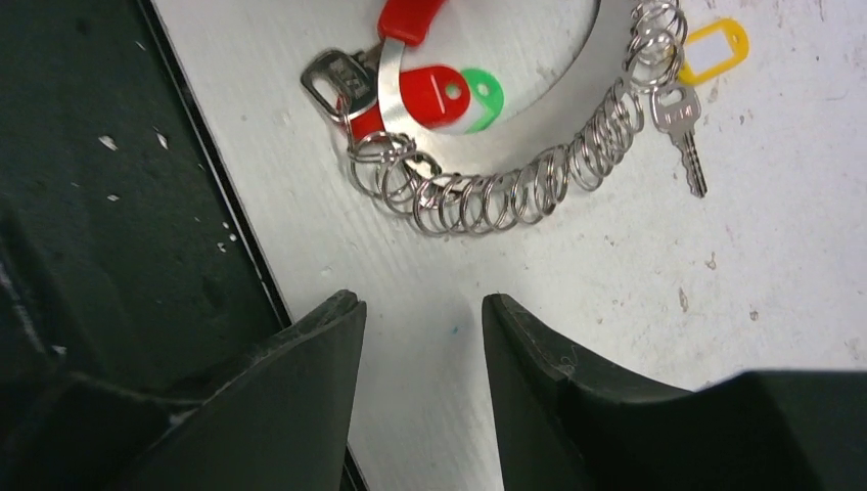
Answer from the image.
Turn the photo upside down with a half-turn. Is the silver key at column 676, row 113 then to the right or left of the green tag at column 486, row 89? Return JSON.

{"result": "left"}

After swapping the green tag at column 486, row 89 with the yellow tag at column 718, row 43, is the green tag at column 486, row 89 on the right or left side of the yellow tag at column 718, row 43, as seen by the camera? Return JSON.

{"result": "right"}

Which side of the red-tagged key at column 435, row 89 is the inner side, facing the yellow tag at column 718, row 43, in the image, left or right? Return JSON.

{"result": "right"}

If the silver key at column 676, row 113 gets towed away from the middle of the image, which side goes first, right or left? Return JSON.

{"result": "right"}

